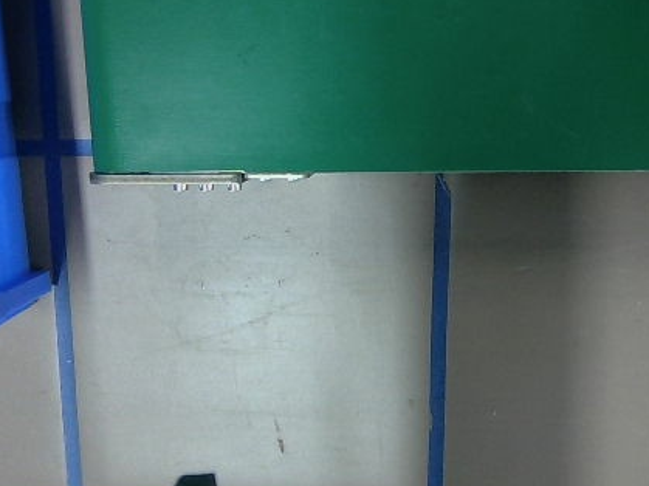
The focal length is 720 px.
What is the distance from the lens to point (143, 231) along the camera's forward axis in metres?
0.457

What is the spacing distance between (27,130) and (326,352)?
0.745ft

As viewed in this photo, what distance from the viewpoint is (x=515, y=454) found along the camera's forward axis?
464 mm

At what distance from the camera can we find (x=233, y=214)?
449mm

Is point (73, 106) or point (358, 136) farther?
point (73, 106)

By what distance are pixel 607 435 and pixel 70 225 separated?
367 mm

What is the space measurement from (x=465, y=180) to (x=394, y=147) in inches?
3.39

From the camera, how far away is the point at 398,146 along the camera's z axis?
0.361 metres

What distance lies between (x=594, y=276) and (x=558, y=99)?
0.445 ft

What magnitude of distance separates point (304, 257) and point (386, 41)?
0.501ft

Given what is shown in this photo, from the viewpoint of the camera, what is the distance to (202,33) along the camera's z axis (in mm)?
361

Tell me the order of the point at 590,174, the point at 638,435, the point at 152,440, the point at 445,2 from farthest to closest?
1. the point at 152,440
2. the point at 638,435
3. the point at 590,174
4. the point at 445,2

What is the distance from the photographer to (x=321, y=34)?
356 millimetres

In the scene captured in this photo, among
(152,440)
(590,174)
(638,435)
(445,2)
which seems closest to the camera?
(445,2)

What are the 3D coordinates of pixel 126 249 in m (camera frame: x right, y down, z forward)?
(-0.123, 0.004, 0.461)

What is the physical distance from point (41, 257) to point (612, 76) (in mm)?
353

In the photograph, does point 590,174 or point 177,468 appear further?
point 177,468

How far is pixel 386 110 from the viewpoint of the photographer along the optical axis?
1.178ft

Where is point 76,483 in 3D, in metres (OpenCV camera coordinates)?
(-0.164, 0.160, 0.497)

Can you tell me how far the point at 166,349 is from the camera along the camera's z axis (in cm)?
47.2

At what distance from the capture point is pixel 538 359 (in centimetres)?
44.9

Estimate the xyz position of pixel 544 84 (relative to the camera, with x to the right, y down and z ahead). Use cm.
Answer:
(11.0, -7.9, 34.9)
